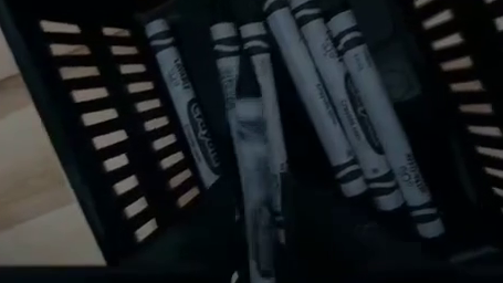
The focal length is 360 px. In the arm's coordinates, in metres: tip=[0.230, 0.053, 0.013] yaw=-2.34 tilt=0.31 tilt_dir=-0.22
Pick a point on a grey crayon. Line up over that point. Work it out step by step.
Grey crayon: at (257, 213)
Going straight down, the gripper lands at: (263, 184)
Offset right in the image ≈ -0.002 m
Offset up in the image ≈ -0.009 m
Image right, in the arm's axes = (cos(yaw), sin(yaw)) = (cos(-2.34), sin(-2.34)) = (-0.696, -0.718)
Image up, in the arm's axes = (-sin(yaw), cos(yaw)) = (0.718, -0.696)
Move = offset right × image right + offset up × image up = -0.002 × (-0.696, -0.718) + (-0.009) × (0.718, -0.696) = (-0.005, 0.008) m
Target = tip + move = (0.230, 0.053) + (-0.005, 0.008) = (0.225, 0.061) m
Distance to move = √((-0.005)² + 0.008²) = 0.009 m
Lined up to begin with (within 0.02 m)? 0.009 < 0.02, so yes
